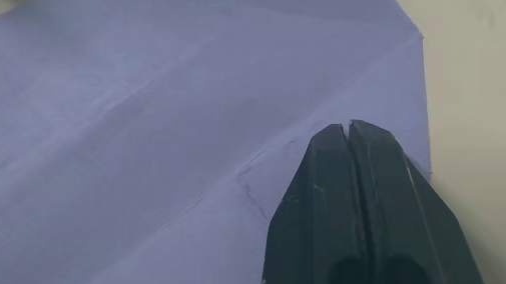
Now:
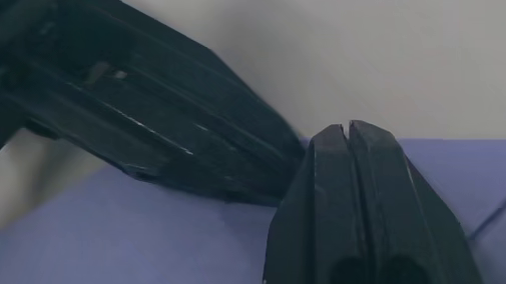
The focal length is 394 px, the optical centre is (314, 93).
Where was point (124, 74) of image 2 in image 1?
moved
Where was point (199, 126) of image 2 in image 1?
moved
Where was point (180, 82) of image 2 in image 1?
moved
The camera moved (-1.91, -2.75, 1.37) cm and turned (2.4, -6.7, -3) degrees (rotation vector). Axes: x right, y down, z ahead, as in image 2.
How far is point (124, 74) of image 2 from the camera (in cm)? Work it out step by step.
In image 1: it moved, so can't triangulate
Estimated depth ≈ 9.2 cm
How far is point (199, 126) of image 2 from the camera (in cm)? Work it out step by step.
In image 1: it moved, so can't triangulate
Estimated depth ≈ 8.6 cm
